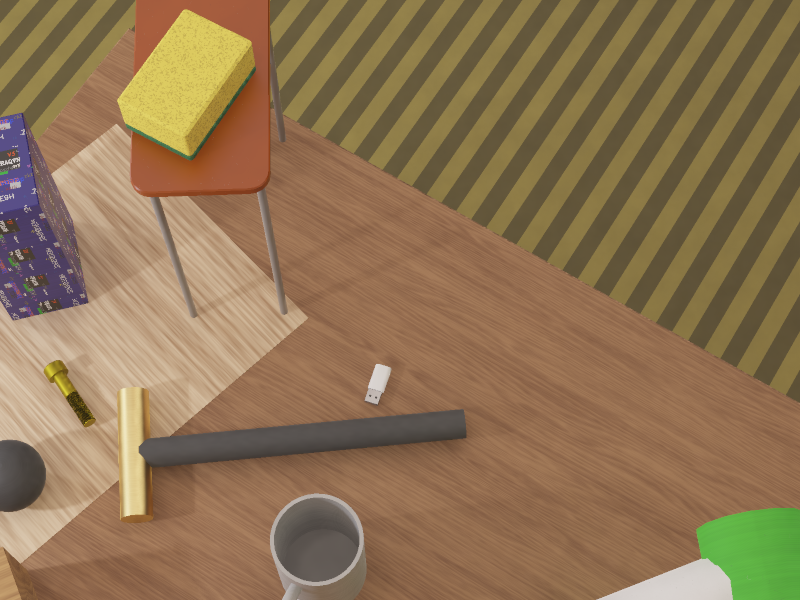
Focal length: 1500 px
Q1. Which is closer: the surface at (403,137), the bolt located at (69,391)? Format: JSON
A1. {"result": "bolt located at (69,391)"}

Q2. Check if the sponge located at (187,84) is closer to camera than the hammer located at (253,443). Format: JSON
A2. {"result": true}

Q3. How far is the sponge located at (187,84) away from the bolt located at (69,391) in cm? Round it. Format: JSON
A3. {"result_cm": 35}

